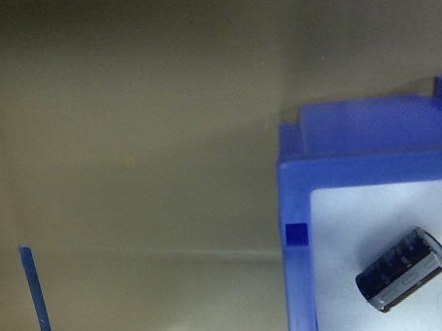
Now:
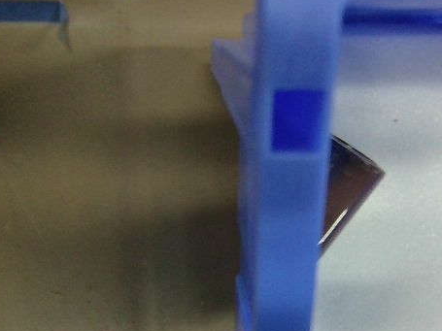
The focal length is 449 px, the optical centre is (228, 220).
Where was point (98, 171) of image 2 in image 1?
out of view
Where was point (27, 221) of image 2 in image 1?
out of view
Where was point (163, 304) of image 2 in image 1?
out of view
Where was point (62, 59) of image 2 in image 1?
out of view
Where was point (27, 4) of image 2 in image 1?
out of view
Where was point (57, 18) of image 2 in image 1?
out of view
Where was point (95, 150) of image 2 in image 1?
out of view
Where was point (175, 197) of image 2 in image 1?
out of view
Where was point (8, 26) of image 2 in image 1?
out of view
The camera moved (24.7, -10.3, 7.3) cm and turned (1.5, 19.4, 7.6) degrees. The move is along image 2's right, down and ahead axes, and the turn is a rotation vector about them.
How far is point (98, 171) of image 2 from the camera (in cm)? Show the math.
Match in image 1: out of view, so can't triangulate
Depth by eye ≈ 25.5 cm
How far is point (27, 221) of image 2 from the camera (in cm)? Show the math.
Match in image 1: out of view, so can't triangulate
Depth by eye ≈ 25.6 cm
